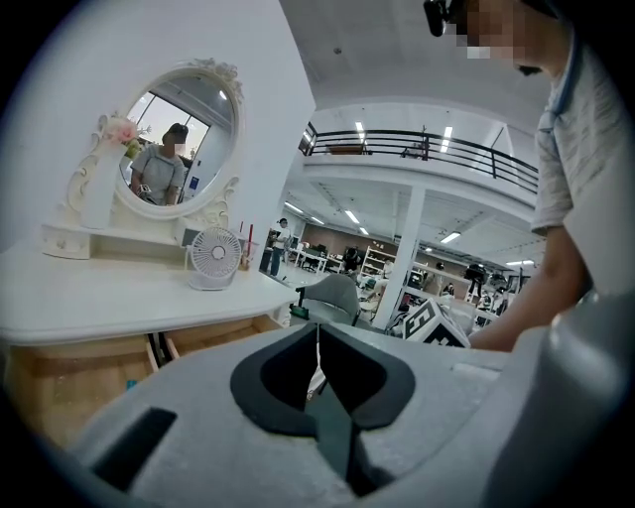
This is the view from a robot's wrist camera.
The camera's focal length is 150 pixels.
What's the camera's distance to the spot at pixel x=269, y=227? I need it in centimetres.
Close to 93.1 centimeters.
Quick one: the spot at pixel x=226, y=266 or the spot at pixel x=346, y=291, which is farther out from the camera?
It's the spot at pixel x=346, y=291.
Please report how much more distance separates the camera from the spot at pixel x=383, y=146 than from the spot at pixel x=181, y=264. I need it in centimetres.
Estimated 219.9 centimeters.
What's the depth to the spot at pixel x=454, y=217? I need it in centimetres.
292.8 centimeters.
How far does the spot at pixel x=187, y=190 lie from the point of view of this shot? I need it in centimetres.
The depth is 47.4 centimeters.
